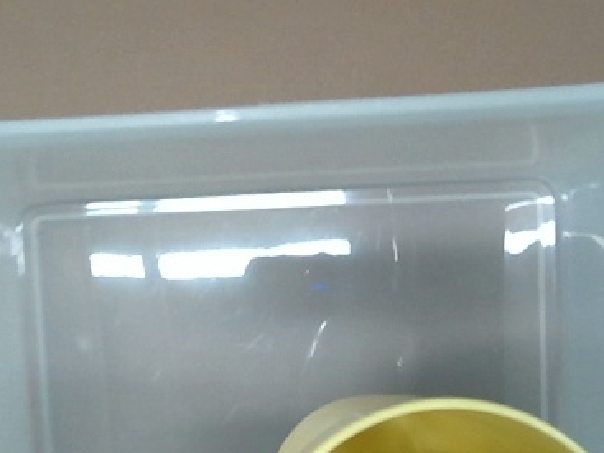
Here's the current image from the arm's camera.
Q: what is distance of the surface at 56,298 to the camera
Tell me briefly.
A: Roughly 26.8 centimetres.
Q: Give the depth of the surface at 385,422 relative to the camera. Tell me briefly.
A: 20.7 centimetres from the camera.
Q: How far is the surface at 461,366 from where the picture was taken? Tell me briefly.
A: Depth: 25.8 centimetres.
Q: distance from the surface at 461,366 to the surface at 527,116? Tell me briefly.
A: ~12.2 centimetres
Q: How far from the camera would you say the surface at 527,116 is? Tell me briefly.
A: The camera is 17.1 centimetres from the surface at 527,116.
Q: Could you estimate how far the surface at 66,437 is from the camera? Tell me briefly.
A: 26.4 centimetres.
